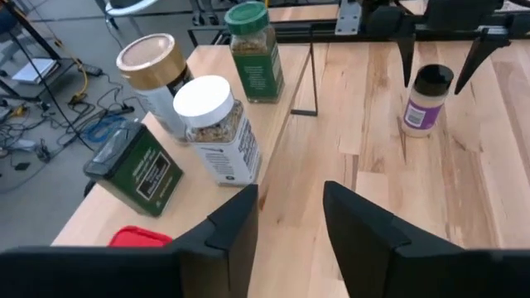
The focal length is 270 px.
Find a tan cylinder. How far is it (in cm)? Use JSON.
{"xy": [153, 74], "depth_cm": 24.0}
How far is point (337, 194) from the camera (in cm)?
9.3
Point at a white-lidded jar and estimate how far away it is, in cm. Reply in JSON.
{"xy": [217, 132], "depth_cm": 20.6}
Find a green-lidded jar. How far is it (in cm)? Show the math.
Position in the image: (252, 51)
Edge pixels: (233, 57), (276, 48)
Size in the image = √((276 − 233)² + (57 − 48)²) = 44 px
True size ≈ 4.9 cm
Depth = focal length × true size ÷ size in the image = 270 × 4.9 ÷ 44 = 30.1 cm
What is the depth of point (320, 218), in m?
0.387
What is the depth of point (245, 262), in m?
0.080
